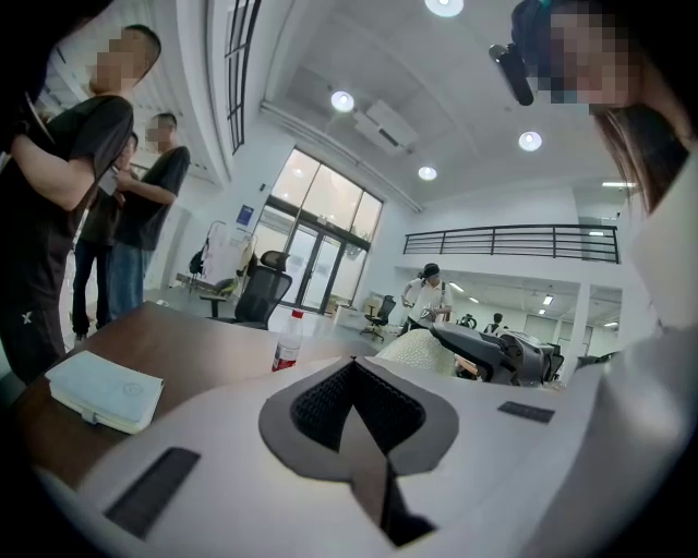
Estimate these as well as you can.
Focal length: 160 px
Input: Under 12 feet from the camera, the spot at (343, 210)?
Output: No
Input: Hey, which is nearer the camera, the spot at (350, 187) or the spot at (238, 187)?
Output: The spot at (238, 187)
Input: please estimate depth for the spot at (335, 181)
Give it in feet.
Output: 15.5 feet
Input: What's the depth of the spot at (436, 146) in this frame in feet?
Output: 11.8 feet
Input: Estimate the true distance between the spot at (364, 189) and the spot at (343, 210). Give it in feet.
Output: 4.0 feet
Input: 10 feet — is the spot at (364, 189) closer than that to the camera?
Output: No
